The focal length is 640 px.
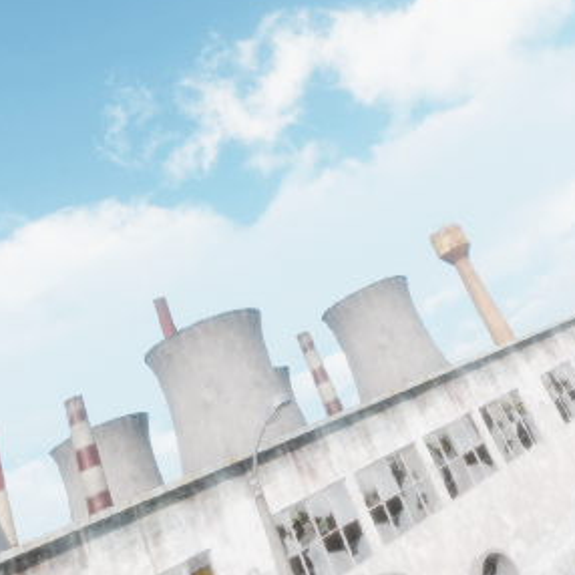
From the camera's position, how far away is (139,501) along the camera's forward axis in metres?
20.7

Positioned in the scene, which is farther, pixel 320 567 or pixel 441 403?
pixel 320 567

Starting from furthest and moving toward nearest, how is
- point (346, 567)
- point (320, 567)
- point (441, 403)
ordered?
1. point (346, 567)
2. point (320, 567)
3. point (441, 403)

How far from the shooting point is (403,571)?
81.3 feet

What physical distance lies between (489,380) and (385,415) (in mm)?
7309

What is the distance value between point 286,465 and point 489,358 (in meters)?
13.4

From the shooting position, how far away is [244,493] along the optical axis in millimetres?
22935

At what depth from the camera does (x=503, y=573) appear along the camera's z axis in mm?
27039

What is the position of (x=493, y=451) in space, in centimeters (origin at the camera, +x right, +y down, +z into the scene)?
(932, 693, 2992)

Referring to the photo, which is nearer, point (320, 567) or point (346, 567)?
point (320, 567)

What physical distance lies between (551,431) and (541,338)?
5384mm

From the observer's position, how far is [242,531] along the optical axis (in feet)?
73.4

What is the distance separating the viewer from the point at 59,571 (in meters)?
19.4

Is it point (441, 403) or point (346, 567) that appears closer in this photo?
point (441, 403)

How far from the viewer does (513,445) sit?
54.9 meters

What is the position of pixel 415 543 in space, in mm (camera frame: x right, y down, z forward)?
(4858, 8929, 25563)

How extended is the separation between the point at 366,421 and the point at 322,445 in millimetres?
2471

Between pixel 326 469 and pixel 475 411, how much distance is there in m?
9.04

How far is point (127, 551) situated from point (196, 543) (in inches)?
81.0

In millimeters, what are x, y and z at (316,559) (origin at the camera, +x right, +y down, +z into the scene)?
(2232, 16105, 44312)

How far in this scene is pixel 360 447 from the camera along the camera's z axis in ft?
85.9

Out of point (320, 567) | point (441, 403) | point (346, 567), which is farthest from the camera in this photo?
point (346, 567)

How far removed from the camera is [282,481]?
23.8 metres
